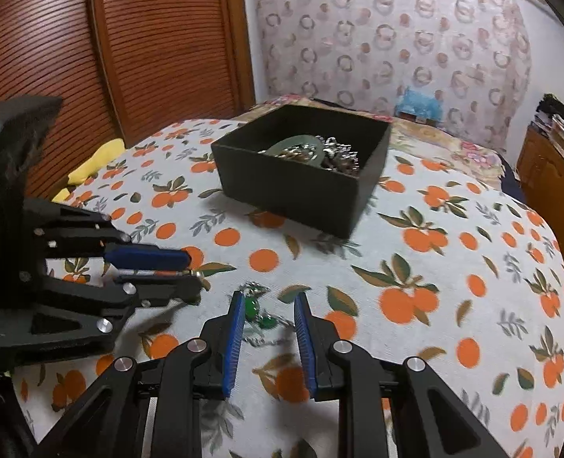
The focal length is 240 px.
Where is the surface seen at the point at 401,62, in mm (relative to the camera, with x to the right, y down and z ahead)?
(938, -1294, 1392)

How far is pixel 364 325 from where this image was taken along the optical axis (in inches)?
5.28

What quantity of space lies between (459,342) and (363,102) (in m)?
2.093

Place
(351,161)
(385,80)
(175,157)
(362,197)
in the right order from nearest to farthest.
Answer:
(362,197)
(351,161)
(175,157)
(385,80)

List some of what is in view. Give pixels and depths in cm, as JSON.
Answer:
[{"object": "orange-print cloth", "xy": [449, 290], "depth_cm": 14.3}, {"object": "black box", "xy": [291, 187], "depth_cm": 17.8}, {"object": "yellow cloth", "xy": [93, 163], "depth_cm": 50.7}]

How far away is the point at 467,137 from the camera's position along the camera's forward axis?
1435mm

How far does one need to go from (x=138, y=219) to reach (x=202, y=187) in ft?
0.250

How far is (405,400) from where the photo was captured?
0.055 m

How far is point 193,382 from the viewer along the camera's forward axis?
6.2 centimetres

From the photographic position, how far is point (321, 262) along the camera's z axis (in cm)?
17.1

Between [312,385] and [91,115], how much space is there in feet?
3.298

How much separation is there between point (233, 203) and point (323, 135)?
0.430ft

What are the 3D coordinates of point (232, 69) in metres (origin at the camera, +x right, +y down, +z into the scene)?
(-0.261, -0.886, 1.116)

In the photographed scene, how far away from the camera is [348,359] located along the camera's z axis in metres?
0.070

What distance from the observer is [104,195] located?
0.878 feet

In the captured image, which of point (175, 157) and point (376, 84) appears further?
point (376, 84)

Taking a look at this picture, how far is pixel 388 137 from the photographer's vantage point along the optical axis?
20.8 centimetres

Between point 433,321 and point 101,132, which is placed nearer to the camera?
point 433,321
